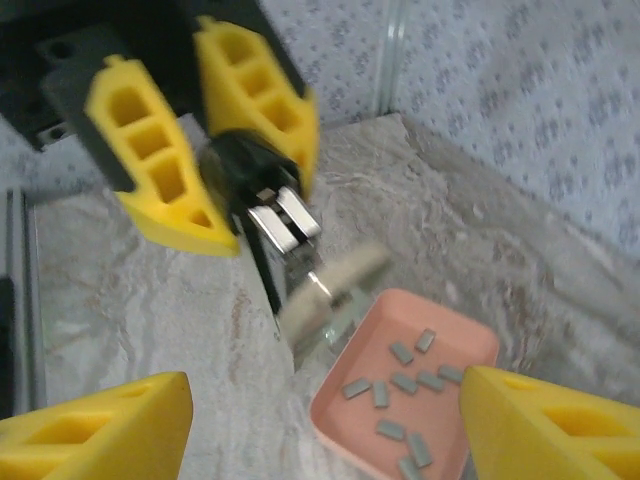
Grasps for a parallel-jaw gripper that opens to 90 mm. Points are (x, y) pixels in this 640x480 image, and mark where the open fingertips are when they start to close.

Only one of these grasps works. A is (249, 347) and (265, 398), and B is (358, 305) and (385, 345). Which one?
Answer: B

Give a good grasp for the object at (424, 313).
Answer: [[363, 306], [381, 341]]

